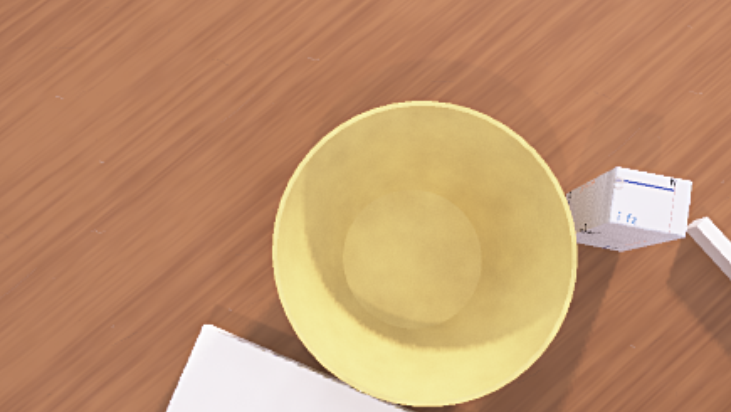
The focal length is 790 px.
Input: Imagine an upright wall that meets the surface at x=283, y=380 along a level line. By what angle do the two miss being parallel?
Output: 90 degrees.
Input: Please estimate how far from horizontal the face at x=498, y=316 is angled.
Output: 61 degrees.
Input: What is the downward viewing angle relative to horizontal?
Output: 82 degrees.
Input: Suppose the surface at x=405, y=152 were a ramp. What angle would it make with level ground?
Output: 61 degrees.
